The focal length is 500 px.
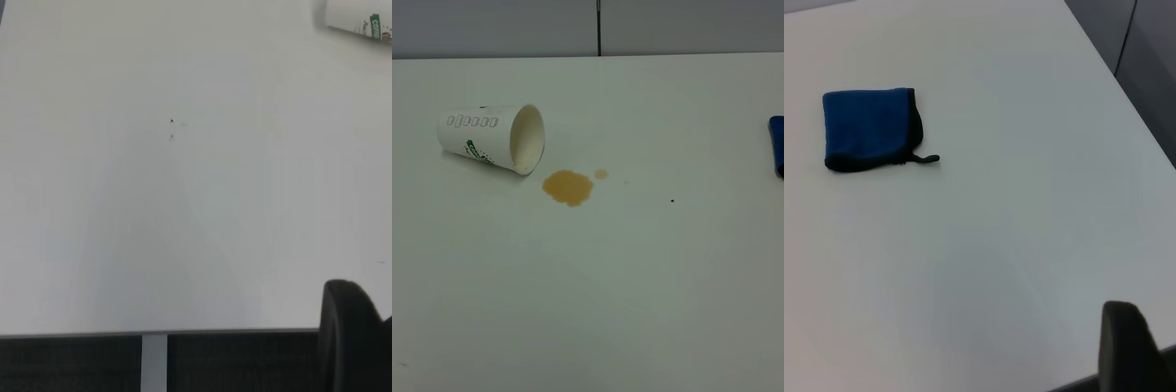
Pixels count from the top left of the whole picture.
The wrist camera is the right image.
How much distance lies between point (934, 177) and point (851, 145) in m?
0.103

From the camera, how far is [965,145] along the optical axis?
598mm

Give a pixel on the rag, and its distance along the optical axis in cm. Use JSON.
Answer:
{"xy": [868, 129], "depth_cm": 59.5}

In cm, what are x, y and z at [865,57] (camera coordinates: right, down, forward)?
(-15.4, -18.7, 68.0)

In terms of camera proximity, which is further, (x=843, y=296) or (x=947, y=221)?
(x=947, y=221)

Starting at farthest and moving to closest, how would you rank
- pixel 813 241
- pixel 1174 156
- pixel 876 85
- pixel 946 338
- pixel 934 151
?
pixel 1174 156 → pixel 876 85 → pixel 934 151 → pixel 813 241 → pixel 946 338

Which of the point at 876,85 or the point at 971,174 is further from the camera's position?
the point at 876,85

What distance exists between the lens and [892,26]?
717 millimetres

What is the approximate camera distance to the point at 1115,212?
1.791 ft

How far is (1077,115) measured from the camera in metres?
0.626

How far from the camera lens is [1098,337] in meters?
0.469

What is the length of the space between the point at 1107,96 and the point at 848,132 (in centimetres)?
32.9

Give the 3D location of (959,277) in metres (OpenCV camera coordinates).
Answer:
(-0.021, 0.082, 0.502)

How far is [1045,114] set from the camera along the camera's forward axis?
62.7cm

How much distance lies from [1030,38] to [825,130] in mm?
313

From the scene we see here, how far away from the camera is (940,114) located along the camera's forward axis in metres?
0.625

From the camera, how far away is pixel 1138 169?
57.9 cm

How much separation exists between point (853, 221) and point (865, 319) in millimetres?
112
